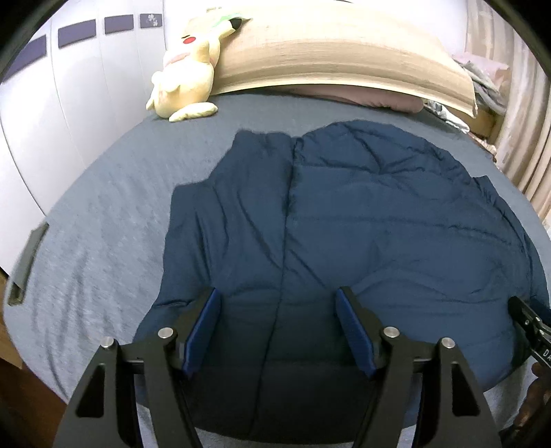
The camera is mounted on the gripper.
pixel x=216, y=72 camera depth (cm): 48
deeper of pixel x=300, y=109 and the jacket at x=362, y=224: pixel x=300, y=109
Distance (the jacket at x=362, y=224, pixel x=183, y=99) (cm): 49
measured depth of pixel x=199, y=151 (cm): 34
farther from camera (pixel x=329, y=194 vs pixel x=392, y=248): pixel x=329, y=194
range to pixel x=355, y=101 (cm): 53
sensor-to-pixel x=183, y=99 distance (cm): 39
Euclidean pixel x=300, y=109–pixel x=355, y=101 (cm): 21
